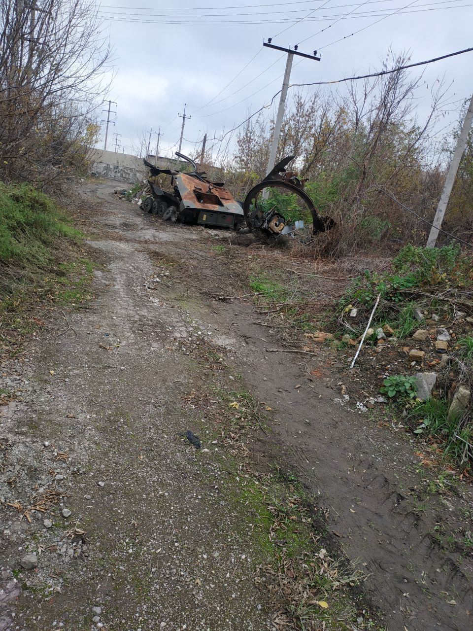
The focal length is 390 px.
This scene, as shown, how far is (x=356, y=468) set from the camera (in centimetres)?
323

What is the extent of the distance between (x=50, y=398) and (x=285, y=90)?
14.4 m

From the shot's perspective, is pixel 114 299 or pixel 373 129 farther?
pixel 373 129

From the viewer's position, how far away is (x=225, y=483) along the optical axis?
2828mm

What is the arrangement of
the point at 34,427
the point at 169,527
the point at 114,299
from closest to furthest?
the point at 169,527
the point at 34,427
the point at 114,299

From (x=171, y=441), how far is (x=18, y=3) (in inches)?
285

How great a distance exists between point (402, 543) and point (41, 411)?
2778 millimetres

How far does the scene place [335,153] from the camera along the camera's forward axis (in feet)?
46.2

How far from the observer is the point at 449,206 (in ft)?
37.9

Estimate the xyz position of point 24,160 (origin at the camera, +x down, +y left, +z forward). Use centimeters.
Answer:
(-286, 392, 719)

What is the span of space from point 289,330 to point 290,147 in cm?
1289

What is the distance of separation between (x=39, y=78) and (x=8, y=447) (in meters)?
6.31

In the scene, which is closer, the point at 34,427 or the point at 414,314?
the point at 34,427

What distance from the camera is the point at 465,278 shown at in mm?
5164

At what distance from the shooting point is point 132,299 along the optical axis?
220 inches

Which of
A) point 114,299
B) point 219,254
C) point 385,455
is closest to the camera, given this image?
point 385,455

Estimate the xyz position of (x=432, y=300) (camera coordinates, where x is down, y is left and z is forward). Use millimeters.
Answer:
(-192, -2592, 5137)

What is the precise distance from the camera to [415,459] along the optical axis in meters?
3.42

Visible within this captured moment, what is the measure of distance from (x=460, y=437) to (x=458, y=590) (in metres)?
1.46

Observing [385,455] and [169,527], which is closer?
[169,527]

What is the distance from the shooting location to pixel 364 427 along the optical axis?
3.80m

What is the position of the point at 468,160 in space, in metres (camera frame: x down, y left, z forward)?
(-4.47, -6.72, 11.23)

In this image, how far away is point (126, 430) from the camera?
3.11 meters
